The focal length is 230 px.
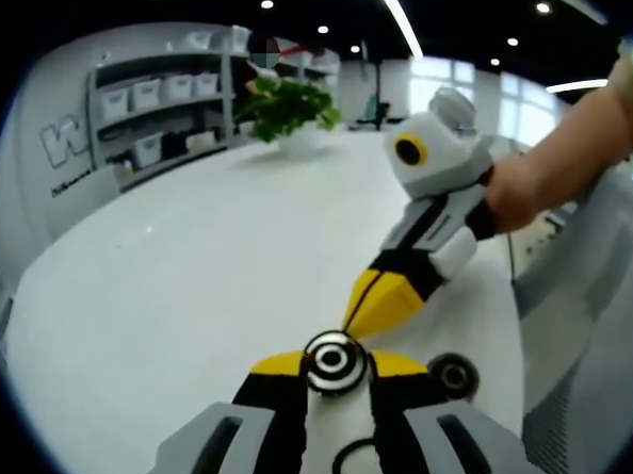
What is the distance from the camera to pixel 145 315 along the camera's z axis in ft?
0.60

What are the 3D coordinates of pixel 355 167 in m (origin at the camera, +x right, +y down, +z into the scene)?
(0.105, -0.193, 0.602)

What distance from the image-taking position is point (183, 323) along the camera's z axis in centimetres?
18.0

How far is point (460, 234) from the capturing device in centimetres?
11.4

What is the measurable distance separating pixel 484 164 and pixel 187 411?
0.936 feet

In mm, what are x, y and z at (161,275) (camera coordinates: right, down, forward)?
(-203, 47, 243)

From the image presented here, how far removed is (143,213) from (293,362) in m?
0.57

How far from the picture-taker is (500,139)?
123.75 inches

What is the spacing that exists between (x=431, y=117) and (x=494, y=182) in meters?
0.07

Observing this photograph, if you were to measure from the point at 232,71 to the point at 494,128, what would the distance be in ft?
15.27

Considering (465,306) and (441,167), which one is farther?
(465,306)

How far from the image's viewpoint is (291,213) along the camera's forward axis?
1.197 feet

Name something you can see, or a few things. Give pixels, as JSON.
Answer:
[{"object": "shelves", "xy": [160, 102]}, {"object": "grey wall", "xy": [48, 203]}]

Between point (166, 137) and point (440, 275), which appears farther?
point (166, 137)

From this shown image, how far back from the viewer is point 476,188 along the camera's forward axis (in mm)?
127

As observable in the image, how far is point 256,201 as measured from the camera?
1.385 feet

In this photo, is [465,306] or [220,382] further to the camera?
[465,306]

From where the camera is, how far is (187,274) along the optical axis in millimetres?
243
